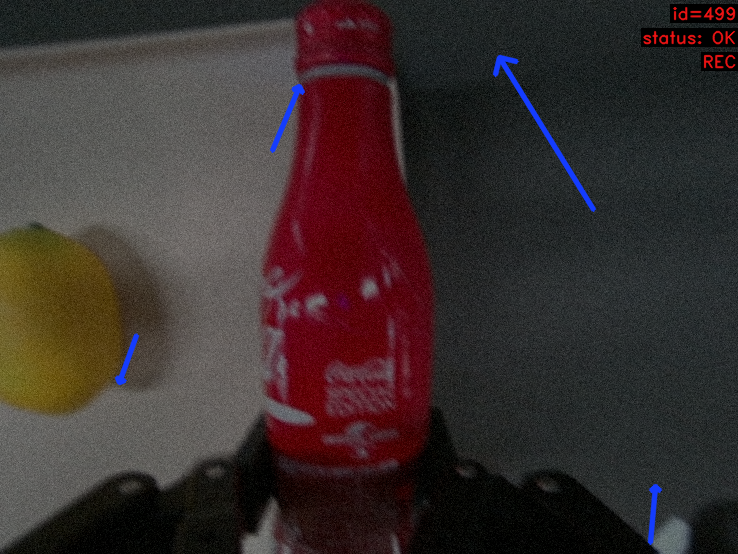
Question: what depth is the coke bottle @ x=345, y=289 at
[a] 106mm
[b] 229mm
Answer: a

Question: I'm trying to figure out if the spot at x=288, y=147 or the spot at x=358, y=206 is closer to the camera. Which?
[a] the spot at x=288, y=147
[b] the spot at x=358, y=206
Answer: b

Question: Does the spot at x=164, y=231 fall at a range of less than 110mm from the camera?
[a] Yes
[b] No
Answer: b

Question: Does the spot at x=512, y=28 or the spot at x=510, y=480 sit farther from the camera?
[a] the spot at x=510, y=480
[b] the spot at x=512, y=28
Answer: a

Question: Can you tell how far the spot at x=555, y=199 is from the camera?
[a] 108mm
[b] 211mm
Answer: b

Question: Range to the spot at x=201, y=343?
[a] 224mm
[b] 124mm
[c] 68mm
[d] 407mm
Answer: a

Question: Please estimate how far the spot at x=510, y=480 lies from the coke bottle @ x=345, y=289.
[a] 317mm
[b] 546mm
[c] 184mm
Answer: c

